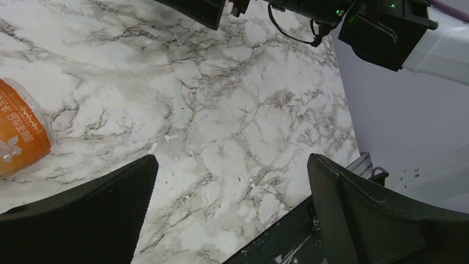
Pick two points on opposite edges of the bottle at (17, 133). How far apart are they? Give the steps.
Real size: about 5.9 cm
Edge pixels: (17, 83), (17, 171)
Apparent size = 171 - 83 = 88 px
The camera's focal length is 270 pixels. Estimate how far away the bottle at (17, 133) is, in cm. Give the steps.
Distance = focal length * real size / apparent size = 270 * 5.9 / 88 = 18.1 cm
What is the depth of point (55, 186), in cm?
22.9
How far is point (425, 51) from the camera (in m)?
0.272
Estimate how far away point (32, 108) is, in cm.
17.7
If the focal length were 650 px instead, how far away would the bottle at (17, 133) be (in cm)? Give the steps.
Distance = focal length * real size / apparent size = 650 * 5.9 / 88 = 43.6 cm
